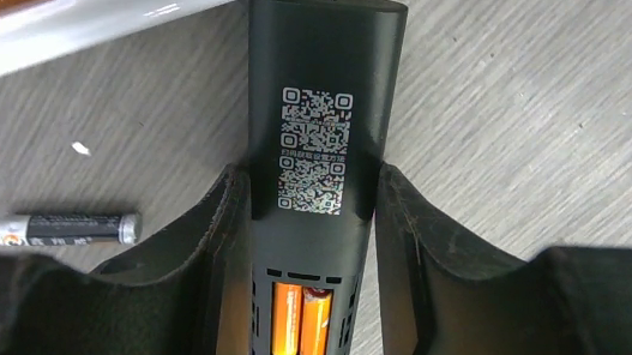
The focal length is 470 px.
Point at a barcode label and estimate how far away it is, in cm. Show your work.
Location: (316, 116)
Endpoints: (281, 147), (346, 155)
Size in the image = sqrt((346 - 281)^2 + (155 - 147)^2) = 65 px
Real size ≈ 1.8 cm
Depth = focal length * real size / size in the image = 470 * 1.8 / 65 = 13.0 cm
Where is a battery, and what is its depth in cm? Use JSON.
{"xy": [17, 230], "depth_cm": 14.7}
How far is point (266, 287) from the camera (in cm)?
15.4
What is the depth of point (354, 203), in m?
0.137
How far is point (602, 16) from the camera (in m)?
0.135
